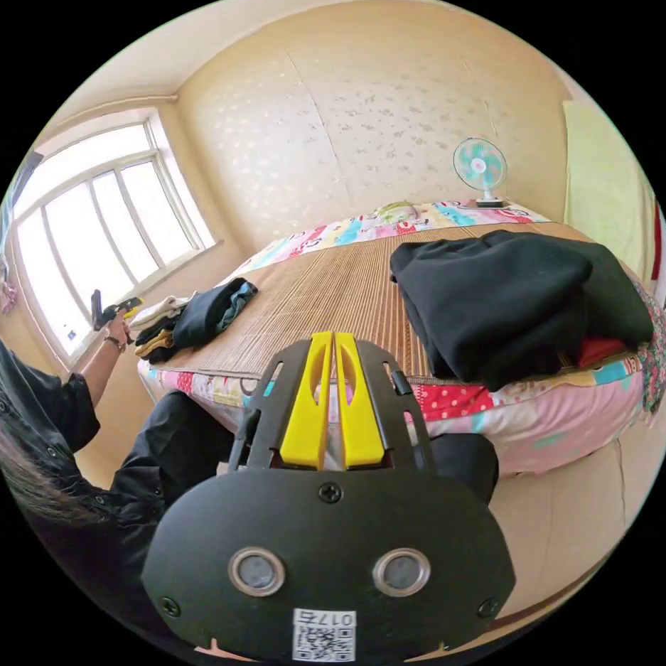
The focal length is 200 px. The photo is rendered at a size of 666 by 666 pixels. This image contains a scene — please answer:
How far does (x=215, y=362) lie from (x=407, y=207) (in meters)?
1.695

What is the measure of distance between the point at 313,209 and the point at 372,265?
1574mm

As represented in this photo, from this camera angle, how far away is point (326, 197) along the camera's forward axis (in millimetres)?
1805

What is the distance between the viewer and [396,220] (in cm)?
132.7

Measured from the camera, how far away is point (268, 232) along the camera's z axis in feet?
7.506

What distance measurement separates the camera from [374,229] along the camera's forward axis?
1.301m

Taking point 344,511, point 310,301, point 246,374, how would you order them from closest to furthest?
point 344,511, point 246,374, point 310,301

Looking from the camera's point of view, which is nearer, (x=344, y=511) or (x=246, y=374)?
(x=344, y=511)

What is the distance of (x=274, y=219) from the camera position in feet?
7.007

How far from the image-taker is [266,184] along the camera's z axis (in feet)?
6.005

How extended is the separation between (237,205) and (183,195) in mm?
760

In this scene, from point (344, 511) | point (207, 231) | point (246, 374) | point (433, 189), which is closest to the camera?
point (344, 511)

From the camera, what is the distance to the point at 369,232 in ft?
4.201

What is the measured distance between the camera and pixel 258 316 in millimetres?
773

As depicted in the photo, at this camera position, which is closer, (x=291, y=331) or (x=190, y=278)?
(x=291, y=331)

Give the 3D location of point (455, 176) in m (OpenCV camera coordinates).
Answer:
(1.109, -1.420, 1.276)

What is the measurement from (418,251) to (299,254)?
3.515 feet

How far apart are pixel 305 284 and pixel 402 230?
749 millimetres

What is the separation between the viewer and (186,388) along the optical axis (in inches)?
24.93

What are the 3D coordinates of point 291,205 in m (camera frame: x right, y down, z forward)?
(-0.468, -1.434, 1.964)

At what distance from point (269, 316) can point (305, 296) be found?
0.528ft

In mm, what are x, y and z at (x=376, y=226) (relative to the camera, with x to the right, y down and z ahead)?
(326, -800, 1361)

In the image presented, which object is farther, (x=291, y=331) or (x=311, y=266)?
(x=311, y=266)
